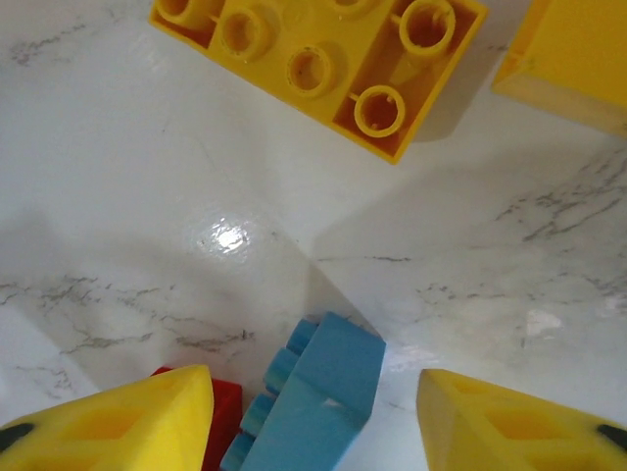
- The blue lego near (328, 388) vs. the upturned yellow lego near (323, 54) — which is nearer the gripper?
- The blue lego.
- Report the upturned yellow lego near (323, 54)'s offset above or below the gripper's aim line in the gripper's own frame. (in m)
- 0.07 m up.
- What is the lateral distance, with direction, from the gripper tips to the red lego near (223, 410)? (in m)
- 0.03 m to the left.
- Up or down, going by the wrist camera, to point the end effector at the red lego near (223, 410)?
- Down.
